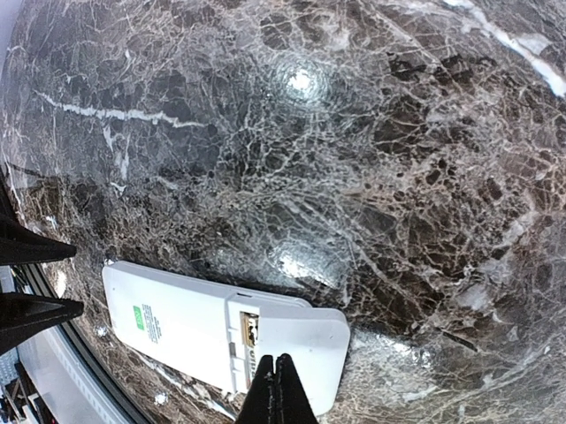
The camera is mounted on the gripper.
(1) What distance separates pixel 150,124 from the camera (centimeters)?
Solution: 15.5
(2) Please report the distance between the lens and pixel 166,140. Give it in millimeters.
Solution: 150
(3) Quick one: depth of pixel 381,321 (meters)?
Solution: 0.110
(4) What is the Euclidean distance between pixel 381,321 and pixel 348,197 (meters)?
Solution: 0.051
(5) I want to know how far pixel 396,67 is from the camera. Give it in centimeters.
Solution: 9.5
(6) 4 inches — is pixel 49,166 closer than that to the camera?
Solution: No.
